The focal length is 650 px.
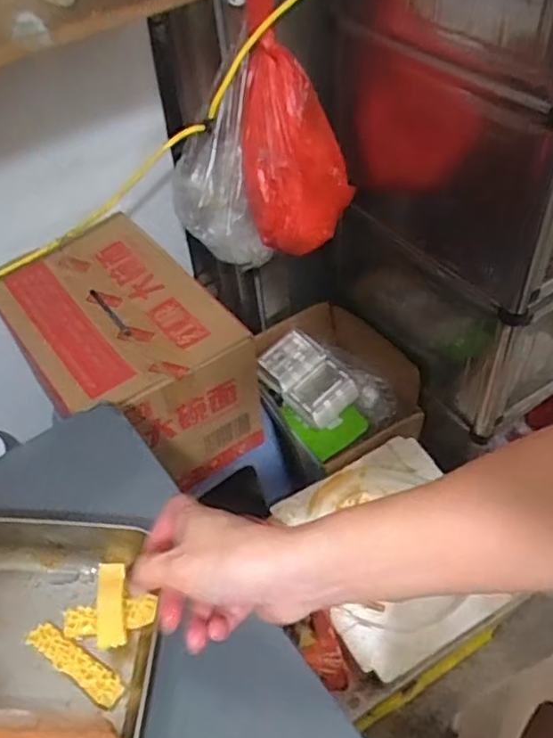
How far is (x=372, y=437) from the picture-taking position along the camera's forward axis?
1204 mm

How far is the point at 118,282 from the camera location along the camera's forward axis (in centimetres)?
92.0

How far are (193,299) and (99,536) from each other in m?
0.42

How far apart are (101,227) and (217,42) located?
0.30 meters

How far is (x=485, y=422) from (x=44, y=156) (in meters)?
0.85

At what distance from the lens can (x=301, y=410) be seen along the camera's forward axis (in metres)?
1.17

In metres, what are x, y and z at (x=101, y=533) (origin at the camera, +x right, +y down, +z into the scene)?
(-0.137, 0.129, 0.504)

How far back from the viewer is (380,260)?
114.2 cm

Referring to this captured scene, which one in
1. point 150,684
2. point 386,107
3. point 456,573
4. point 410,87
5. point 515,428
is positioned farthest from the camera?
point 515,428

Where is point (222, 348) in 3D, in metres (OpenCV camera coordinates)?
(-0.068, -0.025, 0.814)

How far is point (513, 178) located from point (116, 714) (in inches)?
37.66

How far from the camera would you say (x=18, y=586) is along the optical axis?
513 mm

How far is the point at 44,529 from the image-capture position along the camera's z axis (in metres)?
0.51

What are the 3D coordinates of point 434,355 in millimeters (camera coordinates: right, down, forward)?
(306, -26, 1272)

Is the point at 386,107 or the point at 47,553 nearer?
the point at 47,553

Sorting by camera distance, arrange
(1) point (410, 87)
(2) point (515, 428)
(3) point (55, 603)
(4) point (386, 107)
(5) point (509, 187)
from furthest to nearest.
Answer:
(2) point (515, 428)
(5) point (509, 187)
(4) point (386, 107)
(1) point (410, 87)
(3) point (55, 603)

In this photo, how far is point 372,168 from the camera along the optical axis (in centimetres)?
112.3

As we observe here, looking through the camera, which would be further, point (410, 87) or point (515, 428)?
point (515, 428)

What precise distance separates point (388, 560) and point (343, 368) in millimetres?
870

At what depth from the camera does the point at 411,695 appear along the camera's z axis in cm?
118.8

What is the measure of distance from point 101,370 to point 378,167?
0.61 m

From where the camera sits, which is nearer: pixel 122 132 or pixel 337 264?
pixel 122 132

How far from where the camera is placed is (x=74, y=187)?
1069 mm
